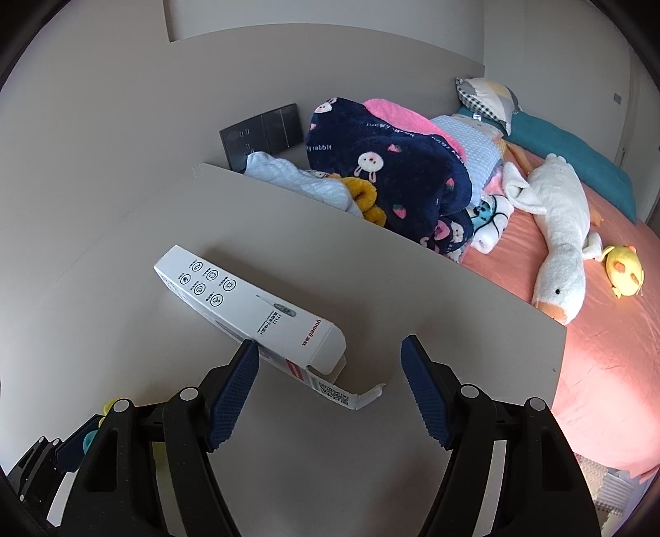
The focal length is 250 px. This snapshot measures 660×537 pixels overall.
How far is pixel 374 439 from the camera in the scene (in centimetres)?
10.4

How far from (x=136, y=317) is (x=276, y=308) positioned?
136 mm

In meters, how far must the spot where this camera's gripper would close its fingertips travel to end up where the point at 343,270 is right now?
0.060

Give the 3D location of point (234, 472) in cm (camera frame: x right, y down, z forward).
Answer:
(-4.9, 9.9, 9.4)

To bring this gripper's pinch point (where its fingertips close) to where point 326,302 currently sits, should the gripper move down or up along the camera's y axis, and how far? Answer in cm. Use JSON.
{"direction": "up", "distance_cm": 2.1}

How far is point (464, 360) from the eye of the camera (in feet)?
0.406

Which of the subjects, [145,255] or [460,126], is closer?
[145,255]

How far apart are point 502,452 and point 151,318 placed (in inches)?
9.80

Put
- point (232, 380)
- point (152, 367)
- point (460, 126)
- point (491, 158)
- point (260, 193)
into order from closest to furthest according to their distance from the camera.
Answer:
1. point (232, 380)
2. point (152, 367)
3. point (260, 193)
4. point (491, 158)
5. point (460, 126)

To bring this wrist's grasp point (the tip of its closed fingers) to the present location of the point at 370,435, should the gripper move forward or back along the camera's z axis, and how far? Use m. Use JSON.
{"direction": "back", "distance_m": 0.024}

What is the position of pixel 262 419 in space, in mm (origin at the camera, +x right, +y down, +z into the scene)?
(-35, 73, 114)

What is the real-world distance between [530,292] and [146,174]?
2.507 feet

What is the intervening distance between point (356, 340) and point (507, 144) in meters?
1.448

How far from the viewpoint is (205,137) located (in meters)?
0.322

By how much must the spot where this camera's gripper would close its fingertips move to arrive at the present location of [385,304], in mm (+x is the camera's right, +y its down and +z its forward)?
(33, -21, 23)

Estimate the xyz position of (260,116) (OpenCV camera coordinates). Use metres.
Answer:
(-0.122, -0.284, 0.368)

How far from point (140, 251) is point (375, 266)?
0.776ft

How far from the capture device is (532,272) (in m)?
0.470

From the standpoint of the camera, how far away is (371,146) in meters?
0.350

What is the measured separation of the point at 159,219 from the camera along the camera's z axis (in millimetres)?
248

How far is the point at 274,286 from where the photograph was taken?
168 millimetres

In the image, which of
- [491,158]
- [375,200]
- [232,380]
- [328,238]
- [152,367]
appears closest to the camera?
[232,380]

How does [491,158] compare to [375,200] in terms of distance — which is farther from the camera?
[491,158]

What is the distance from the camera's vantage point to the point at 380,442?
4.04 inches

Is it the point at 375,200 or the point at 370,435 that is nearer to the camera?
the point at 370,435

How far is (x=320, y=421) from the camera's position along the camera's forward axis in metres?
0.112

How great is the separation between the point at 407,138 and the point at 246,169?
27.6cm
